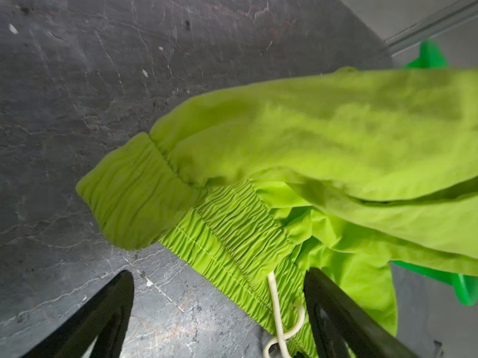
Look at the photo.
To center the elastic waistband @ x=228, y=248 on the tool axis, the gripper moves 0.008 meters to the right and 0.038 meters down.
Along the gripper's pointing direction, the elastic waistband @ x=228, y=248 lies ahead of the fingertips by 0.057 meters.
